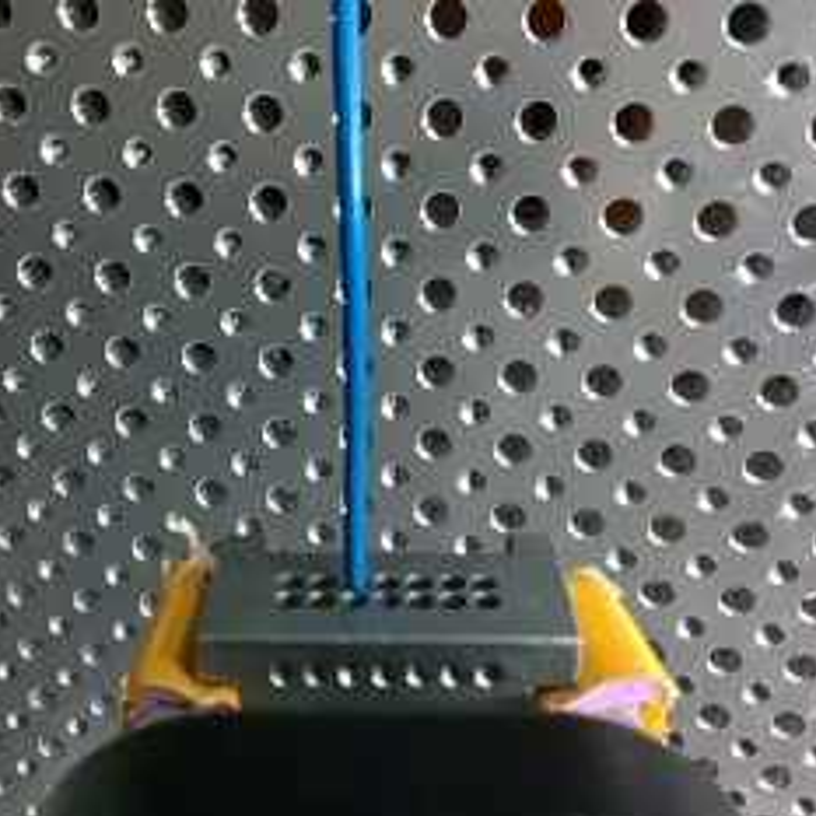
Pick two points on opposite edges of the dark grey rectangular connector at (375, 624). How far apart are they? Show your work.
True size ≈ 4.0 cm
Endpoints: (200, 626), (572, 622)
Size in pixels = √((572 − 200)² + (626 − 622)²) = 372 px
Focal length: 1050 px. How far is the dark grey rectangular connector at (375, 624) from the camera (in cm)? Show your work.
Depth = focal length × true size ÷ size in pixels = 1050 × 4.0 ÷ 372 = 11.3 cm
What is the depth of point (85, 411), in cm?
27.9
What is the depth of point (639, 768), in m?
0.079
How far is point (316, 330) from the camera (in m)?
0.261
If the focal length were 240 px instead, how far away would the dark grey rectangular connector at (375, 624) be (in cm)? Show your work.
Depth = focal length × true size ÷ size in pixels = 240 × 4.0 ÷ 372 = 2.6 cm
